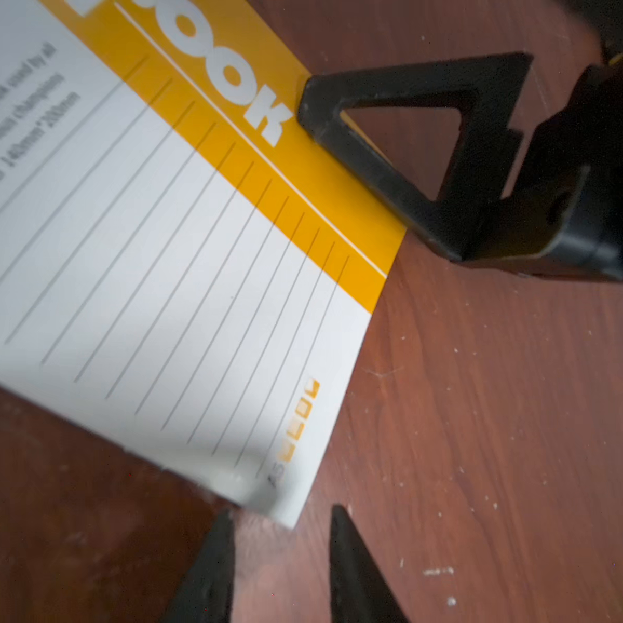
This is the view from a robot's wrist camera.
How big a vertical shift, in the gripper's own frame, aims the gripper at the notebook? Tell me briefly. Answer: You need 7.2 centimeters up.
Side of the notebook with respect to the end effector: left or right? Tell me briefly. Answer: Left!
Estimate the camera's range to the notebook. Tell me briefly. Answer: Approximately 9.4 centimeters.
